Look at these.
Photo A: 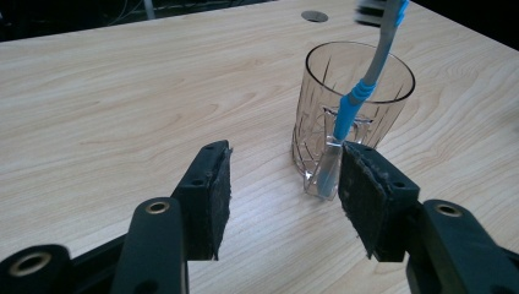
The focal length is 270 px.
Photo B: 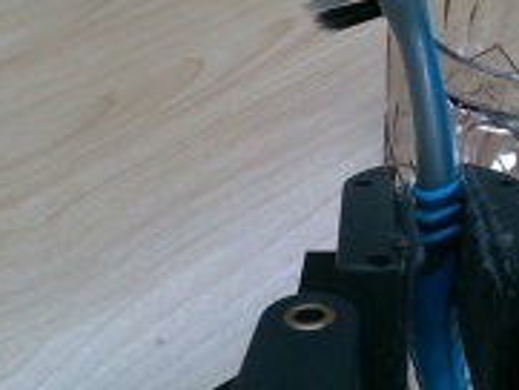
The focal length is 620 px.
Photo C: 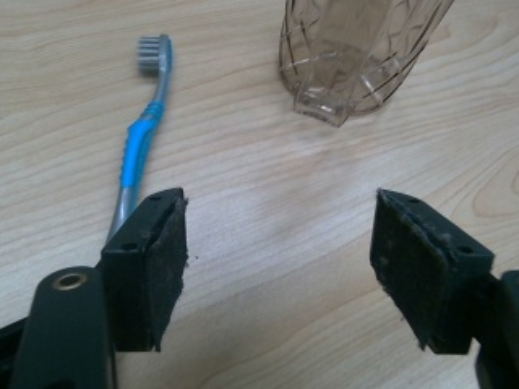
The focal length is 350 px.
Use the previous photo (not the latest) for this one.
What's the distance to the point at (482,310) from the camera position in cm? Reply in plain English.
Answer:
The distance from the camera to the point at (482,310) is 8.1 centimeters.
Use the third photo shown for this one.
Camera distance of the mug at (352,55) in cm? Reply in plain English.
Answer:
The mug at (352,55) has a depth from the camera of 12.9 centimeters.
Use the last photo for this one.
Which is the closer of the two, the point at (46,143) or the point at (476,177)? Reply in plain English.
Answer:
Between the point at (46,143) and the point at (476,177), the one more in the foreground is the point at (46,143).
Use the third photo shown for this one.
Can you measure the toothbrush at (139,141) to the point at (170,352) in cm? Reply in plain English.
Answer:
distance from the toothbrush at (139,141) to the point at (170,352) is roughly 8.5 centimeters
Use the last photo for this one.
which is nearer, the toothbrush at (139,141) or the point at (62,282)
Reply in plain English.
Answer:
Between the toothbrush at (139,141) and the point at (62,282), the lens is nearest to the point at (62,282).
